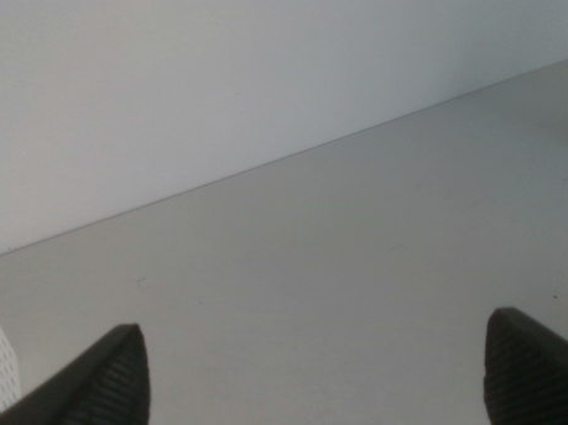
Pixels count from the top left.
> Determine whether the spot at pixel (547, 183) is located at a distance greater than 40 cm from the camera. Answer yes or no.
Yes
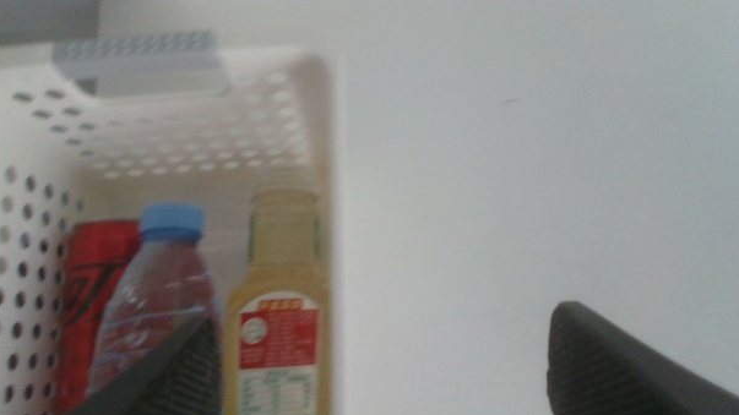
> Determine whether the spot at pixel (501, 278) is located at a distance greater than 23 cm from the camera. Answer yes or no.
Yes
